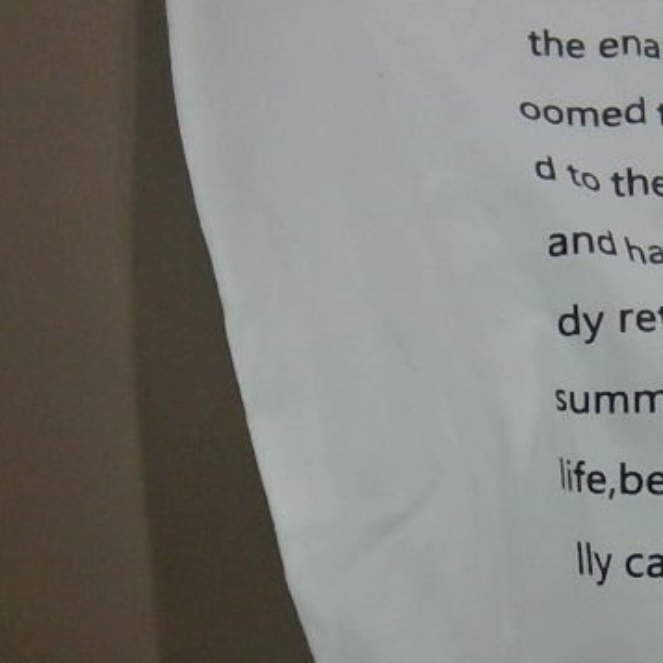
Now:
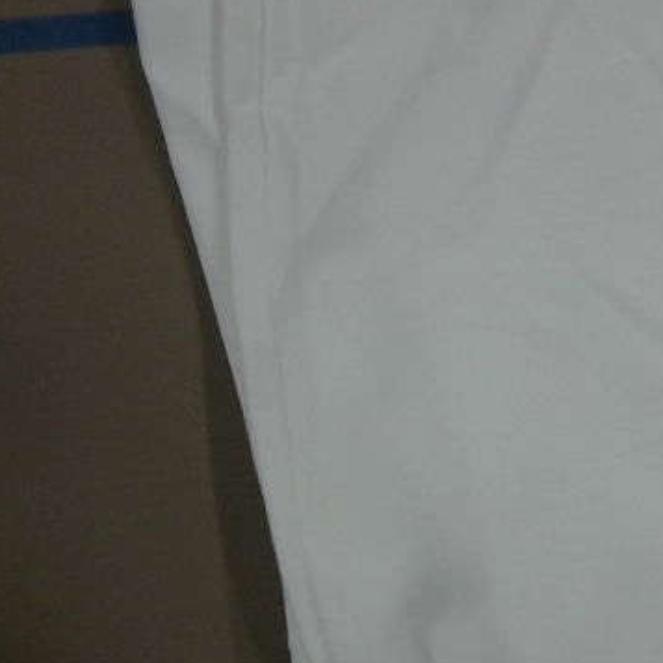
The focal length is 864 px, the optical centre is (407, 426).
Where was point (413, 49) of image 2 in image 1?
out of view
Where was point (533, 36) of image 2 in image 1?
out of view
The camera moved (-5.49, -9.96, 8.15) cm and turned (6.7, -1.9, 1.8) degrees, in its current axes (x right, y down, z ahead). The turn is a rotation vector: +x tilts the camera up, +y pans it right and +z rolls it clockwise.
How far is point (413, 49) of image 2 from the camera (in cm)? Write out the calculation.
Same point in image 1: out of view, so can't triangulate
Depth: about 21.4 cm
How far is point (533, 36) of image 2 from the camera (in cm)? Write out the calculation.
Same point in image 1: out of view, so can't triangulate
Depth: about 21.8 cm
